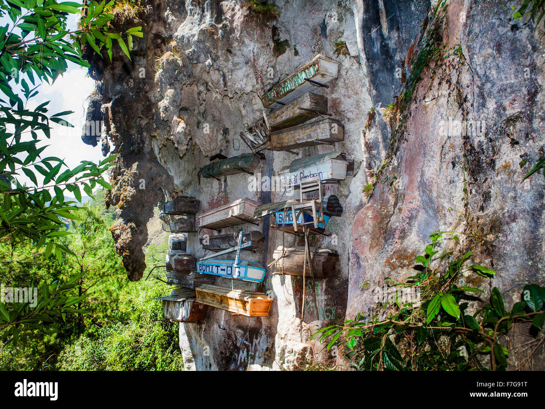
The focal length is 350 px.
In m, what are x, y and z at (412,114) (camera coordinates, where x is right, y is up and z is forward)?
(2.10, 1.35, 5.31)

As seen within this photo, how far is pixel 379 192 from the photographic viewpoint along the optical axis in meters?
5.98

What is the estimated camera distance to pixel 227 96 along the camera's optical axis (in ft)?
32.1

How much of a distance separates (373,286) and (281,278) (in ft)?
10.9

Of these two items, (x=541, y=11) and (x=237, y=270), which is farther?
(x=237, y=270)

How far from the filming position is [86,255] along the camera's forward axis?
16774mm

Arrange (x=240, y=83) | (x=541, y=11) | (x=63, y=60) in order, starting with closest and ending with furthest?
(x=63, y=60) < (x=541, y=11) < (x=240, y=83)

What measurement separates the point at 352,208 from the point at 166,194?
382 inches

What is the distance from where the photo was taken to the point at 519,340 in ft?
9.72

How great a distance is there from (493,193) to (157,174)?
1002cm

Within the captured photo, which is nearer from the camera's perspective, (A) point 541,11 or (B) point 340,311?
(A) point 541,11

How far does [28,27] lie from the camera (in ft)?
8.76

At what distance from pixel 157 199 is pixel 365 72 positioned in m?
7.75

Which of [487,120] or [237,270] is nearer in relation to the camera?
[487,120]

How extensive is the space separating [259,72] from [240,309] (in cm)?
573

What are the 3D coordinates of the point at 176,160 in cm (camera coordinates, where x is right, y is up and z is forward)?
(-323, 148, 1184)

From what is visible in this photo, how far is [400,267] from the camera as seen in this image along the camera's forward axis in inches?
192

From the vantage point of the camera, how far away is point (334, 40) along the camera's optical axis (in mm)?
7842

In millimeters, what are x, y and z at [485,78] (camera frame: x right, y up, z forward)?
(2480, 1464, 4105)

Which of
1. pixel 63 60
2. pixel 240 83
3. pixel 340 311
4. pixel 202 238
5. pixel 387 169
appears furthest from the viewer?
pixel 202 238

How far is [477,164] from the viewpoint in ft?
13.5

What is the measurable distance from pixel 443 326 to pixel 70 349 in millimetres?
16515

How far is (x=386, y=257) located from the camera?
512 centimetres
